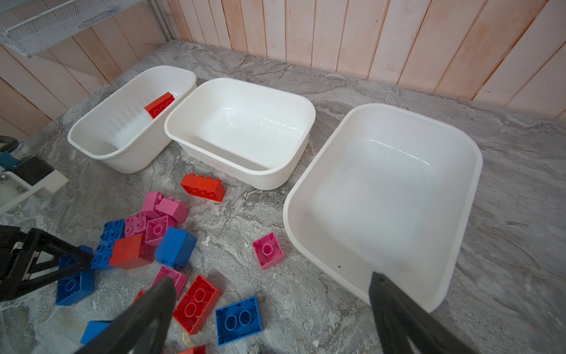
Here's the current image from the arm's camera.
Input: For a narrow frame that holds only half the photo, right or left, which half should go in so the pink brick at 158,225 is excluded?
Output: Right.
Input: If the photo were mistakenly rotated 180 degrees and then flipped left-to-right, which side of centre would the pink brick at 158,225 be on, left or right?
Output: Left.
